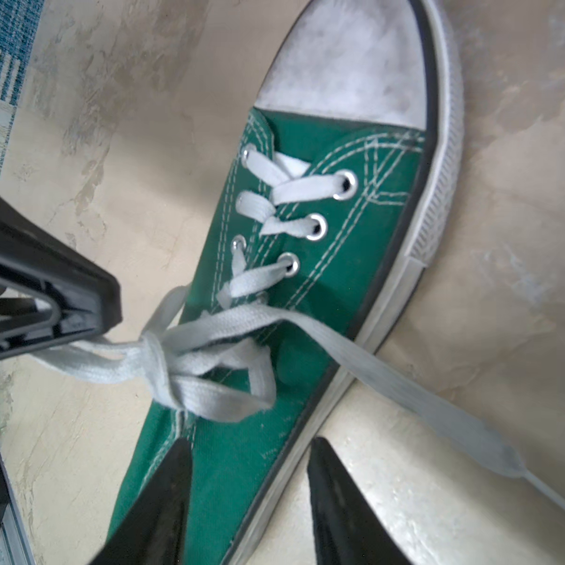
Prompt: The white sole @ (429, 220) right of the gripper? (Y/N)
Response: Y

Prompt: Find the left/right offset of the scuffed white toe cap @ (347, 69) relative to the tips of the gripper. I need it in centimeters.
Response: Right: 3.5 centimeters

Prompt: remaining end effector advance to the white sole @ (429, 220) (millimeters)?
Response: 42 millimeters

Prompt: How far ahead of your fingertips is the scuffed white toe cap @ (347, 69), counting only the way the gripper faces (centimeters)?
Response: 6.6 centimeters

